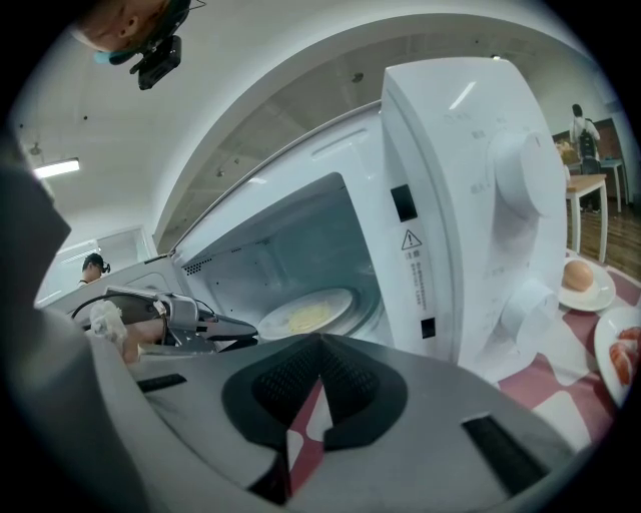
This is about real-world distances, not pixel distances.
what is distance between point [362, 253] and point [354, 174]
That's roughly 27.6 cm.
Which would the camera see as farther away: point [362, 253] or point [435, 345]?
Point [362, 253], it's more distant.
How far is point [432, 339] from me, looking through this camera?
It's roughly 10.2 cm from the lens.
